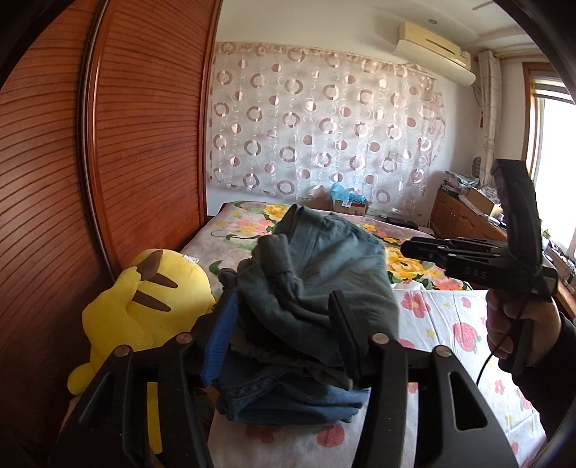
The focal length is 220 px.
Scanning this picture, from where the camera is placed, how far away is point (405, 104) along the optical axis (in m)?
1.402

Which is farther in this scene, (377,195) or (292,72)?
(377,195)

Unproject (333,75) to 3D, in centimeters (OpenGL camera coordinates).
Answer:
(40.8, 134.1, -138.6)

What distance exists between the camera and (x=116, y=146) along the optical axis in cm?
42.0

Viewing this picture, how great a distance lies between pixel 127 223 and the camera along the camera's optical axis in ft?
1.768

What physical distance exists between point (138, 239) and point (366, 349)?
0.724 m

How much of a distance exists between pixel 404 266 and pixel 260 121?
150.9 centimetres

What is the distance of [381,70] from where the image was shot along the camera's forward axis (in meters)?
1.298

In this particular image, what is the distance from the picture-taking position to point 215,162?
1.831 m

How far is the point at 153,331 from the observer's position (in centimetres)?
33.6

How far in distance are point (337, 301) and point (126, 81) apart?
675 millimetres

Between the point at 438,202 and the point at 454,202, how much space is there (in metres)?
0.239

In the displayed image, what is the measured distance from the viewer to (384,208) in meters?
1.859

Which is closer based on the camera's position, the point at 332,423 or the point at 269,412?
the point at 269,412

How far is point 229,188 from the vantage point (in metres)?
1.934

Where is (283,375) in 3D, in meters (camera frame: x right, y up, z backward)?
(0.001, -0.105, -0.155)

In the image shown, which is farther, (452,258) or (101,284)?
(101,284)

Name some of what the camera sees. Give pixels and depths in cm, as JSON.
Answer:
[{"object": "yellow plush", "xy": [144, 306], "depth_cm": 36.6}, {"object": "bed", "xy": [450, 324], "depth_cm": 29.3}]
